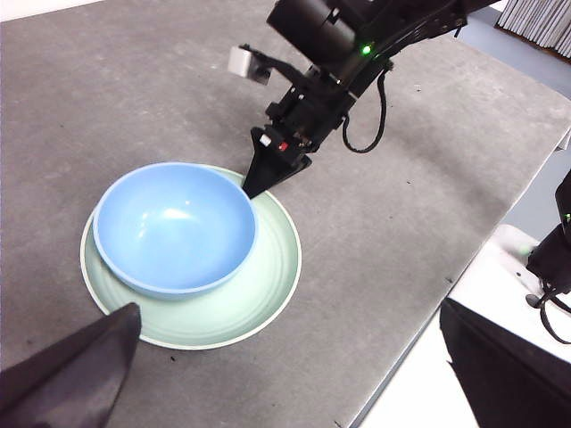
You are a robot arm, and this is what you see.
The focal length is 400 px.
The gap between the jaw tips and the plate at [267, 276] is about 31 cm.
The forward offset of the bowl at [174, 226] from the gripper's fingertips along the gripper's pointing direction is 30 cm.
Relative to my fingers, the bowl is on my left.
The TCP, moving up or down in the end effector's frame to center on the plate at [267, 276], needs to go 14 cm down.
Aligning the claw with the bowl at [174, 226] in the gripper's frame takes 13 cm left and 9 cm down.
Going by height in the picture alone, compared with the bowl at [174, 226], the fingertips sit lower.
